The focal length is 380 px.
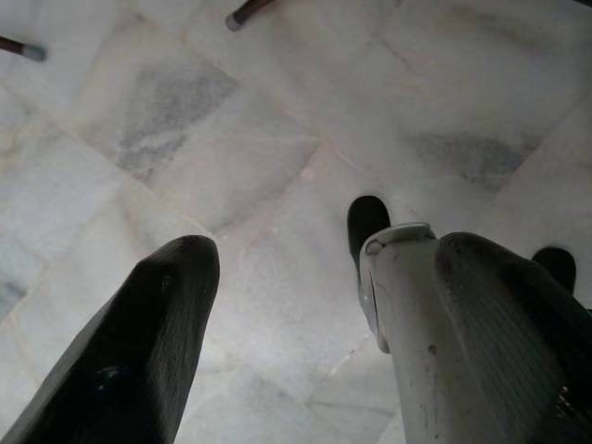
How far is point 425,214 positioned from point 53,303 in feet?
2.309

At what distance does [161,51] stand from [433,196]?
546 mm

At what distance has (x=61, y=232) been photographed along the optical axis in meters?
0.711

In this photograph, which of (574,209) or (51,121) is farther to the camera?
(51,121)

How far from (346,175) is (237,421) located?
1.576 feet

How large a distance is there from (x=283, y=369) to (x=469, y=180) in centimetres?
45.6

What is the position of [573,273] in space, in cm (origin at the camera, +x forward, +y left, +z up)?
(60.1, -44.7, -8.2)

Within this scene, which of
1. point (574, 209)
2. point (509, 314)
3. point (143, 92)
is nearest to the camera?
point (509, 314)

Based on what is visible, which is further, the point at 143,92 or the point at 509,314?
the point at 143,92

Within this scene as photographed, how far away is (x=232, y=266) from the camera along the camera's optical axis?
672 millimetres

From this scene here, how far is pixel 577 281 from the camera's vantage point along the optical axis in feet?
1.999

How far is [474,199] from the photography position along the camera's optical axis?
2.052 feet

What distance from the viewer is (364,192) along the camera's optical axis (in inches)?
25.33

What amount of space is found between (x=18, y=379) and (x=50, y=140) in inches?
18.28

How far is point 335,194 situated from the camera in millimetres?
649

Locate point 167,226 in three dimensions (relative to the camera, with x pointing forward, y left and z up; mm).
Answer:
(684, 233, -7)

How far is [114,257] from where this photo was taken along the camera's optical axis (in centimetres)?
69.9

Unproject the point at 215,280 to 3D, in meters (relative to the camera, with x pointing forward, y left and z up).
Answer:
(0.106, 0.022, -0.016)

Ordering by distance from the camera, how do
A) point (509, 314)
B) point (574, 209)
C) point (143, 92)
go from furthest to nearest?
point (143, 92)
point (574, 209)
point (509, 314)

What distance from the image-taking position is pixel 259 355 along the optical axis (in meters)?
0.670

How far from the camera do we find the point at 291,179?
0.657 meters

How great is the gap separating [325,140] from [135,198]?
360mm

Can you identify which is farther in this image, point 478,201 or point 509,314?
point 478,201
